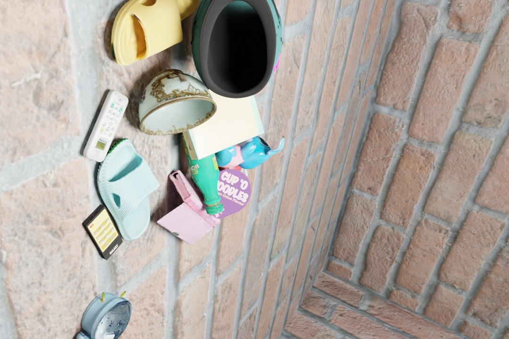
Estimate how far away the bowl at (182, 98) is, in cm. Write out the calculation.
Edge pixels: (138, 107), (216, 107)
True span parallel to the image plane: about 15.7 cm
Apparent span = 216 - 138 = 78 px
Focal length: about 430 px
Distance = focal length * true span / apparent span = 430 * 15.7 / 78 = 86.6 cm
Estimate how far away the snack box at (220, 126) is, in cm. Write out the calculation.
Edge pixels: (183, 134), (257, 105)
True span parallel to the image plane: about 18.4 cm
Apparent span = sqrt((257 - 183)^2 + (134 - 105)^2) = 79 px
Distance = focal length * true span / apparent span = 430 * 18.4 / 79 = 100.2 cm
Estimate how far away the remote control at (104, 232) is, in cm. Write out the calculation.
Edge pixels: (92, 212), (115, 250)
True span parallel to the image plane: about 9.5 cm
Apparent span = sqrt((115 - 92)^2 + (250 - 212)^2) = 44 px
Distance = focal length * true span / apparent span = 430 * 9.5 / 44 = 92.8 cm
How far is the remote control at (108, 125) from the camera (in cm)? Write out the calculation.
Edge pixels: (119, 92), (91, 160)
True span parallel to the image plane: about 13.5 cm
Apparent span = sqrt((119 - 91)^2 + (160 - 92)^2) = 74 px
Distance = focal length * true span / apparent span = 430 * 13.5 / 74 = 78.4 cm
